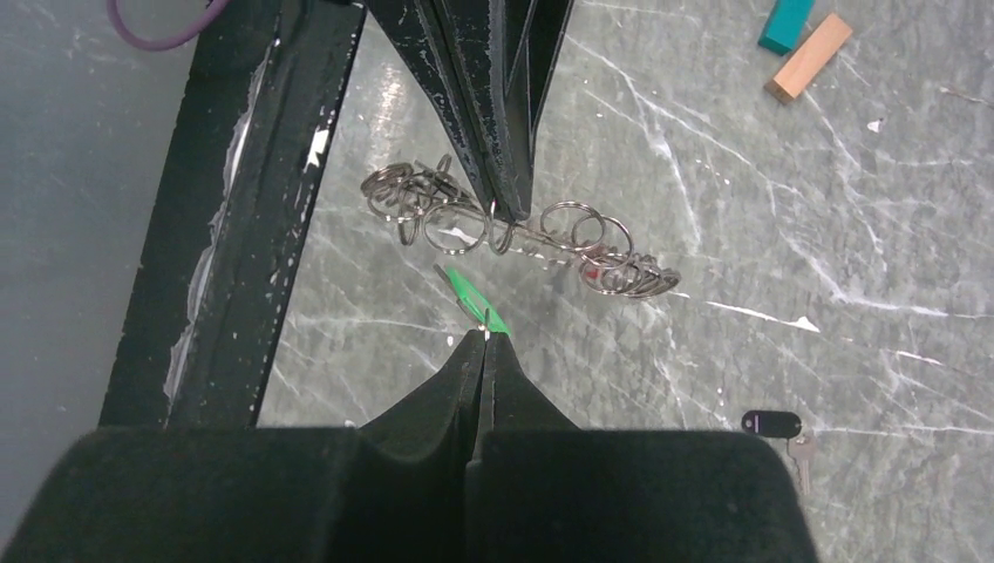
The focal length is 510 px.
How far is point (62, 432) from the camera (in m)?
0.399
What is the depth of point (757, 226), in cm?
42.3
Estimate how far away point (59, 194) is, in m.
0.399
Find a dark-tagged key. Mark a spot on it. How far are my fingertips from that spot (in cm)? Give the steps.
Where the fingertips would meet: pixel (486, 343), depth ~ 14.9 cm
Dark-tagged key: pixel (764, 422), depth ~ 42.1 cm
Forward = object depth - fingertip depth = 42.1 - 14.9 = 27.2 cm
Right of the fingertips ~ 22.2 cm
Down from the fingertips ~ 10.1 cm
Straight-line distance = sqrt(forward**2 + right**2 + down**2) = sqrt(27.2**2 + 22.2**2 + 10.1**2) = 36.5 cm
